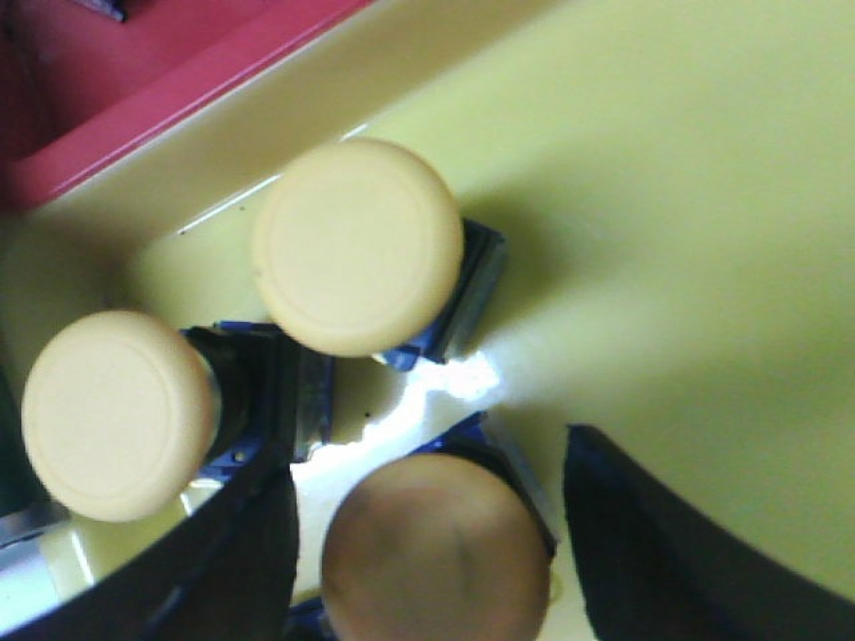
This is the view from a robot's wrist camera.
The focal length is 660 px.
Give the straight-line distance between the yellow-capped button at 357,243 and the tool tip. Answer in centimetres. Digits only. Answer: 4.5
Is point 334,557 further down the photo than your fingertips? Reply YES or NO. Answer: YES
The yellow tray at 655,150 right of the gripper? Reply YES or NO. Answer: YES
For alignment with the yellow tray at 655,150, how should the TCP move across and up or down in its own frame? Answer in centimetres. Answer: 5.8 right, then 4.8 up
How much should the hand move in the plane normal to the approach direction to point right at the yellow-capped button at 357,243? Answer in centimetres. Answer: 1.4 left, then 4.2 up
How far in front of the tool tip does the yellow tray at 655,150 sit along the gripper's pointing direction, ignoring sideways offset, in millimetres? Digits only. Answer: 83
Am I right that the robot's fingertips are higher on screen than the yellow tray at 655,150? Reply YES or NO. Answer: NO
